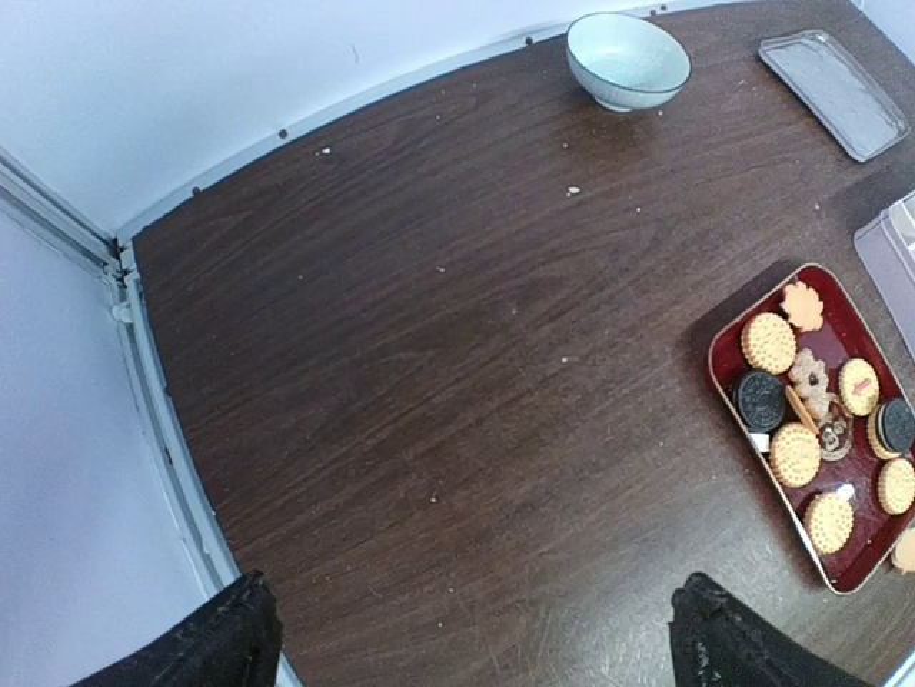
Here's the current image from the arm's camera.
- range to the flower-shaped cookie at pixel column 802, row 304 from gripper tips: 36.7 cm
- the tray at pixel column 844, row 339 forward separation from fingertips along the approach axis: 24.5 cm
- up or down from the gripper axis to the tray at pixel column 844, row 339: down
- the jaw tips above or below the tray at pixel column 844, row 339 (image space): below
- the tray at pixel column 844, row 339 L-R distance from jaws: right by 31.8 cm
